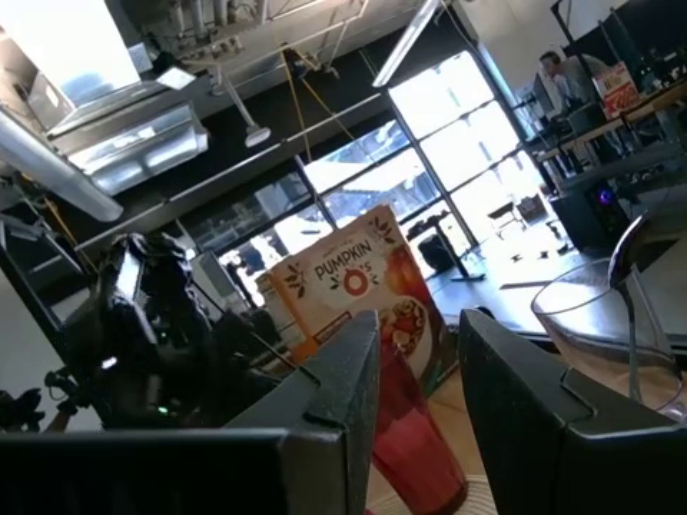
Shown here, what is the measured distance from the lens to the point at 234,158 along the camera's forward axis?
477.2 centimetres

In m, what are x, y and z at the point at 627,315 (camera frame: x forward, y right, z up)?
(0.311, 0.202, -0.041)

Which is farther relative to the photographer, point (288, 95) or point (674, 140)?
point (288, 95)

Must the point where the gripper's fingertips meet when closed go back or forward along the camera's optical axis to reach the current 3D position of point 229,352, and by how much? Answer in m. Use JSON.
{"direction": "forward", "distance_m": 0.473}

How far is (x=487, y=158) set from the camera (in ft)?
16.11

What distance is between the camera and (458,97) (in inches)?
190.45

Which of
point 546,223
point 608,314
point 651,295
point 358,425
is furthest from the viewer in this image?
point 546,223

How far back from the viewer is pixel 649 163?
3243mm

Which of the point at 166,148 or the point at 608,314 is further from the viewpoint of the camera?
the point at 166,148

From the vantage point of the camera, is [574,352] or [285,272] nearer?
[574,352]

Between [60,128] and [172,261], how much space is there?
11.044 feet

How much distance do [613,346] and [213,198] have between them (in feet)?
15.80

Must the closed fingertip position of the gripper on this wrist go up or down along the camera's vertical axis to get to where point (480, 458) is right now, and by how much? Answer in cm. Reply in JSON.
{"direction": "down", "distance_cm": 19.6}

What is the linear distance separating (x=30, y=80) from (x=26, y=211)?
1.30m

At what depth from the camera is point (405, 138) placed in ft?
16.13

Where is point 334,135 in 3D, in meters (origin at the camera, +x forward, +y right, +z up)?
(4.892, -0.082, 1.270)

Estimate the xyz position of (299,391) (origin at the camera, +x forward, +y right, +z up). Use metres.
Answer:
(0.069, -0.006, -0.019)

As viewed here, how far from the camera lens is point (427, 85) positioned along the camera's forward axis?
4.83 m

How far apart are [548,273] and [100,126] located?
12.204 ft

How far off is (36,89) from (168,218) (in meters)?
1.78

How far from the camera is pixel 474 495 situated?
43.3 cm

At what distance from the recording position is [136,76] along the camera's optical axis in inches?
116.00

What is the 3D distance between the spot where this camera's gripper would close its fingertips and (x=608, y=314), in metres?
0.27

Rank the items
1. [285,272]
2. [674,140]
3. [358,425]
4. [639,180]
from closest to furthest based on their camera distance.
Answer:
1. [358,425]
2. [285,272]
3. [674,140]
4. [639,180]

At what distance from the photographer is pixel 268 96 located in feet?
15.57

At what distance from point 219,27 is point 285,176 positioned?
5.950 feet

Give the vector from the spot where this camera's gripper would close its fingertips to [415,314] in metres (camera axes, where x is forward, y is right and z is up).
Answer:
(0.610, 0.090, -0.069)
